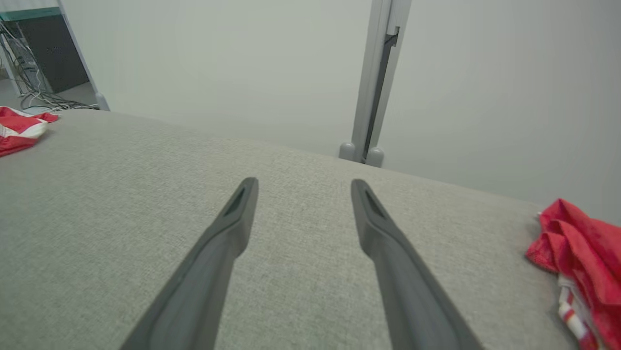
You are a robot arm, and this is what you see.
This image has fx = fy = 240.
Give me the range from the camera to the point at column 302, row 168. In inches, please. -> 12 inches
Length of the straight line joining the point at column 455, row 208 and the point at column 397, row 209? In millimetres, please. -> 67 millimetres
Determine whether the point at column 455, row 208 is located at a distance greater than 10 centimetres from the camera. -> yes
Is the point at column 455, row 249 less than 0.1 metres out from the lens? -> no
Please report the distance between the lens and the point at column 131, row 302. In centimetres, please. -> 15 centimetres
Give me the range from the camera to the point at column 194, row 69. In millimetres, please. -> 659 millimetres
